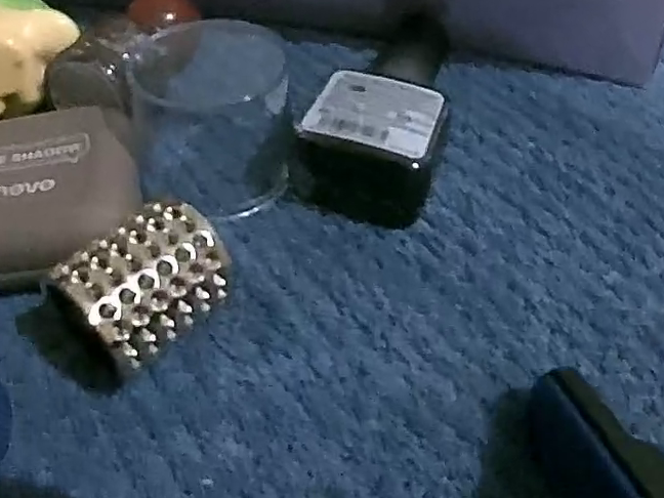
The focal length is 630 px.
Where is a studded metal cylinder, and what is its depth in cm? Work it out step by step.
Location: (142, 299)
Opposite edges: (83, 330), (212, 224)
Size in pixels = √((212 − 83)² + (330 − 224)²) = 167 px
Physical size ≈ 3.1 cm
Distance from the camera = focal length × physical size / size in pixels = 630 × 3.1 / 167 = 11.7 cm
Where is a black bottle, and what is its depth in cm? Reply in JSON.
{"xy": [378, 130], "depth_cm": 14.0}
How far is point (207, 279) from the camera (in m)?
0.113
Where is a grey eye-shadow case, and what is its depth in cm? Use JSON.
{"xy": [35, 197], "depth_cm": 13.1}
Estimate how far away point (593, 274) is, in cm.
13.3
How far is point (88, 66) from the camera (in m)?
0.159
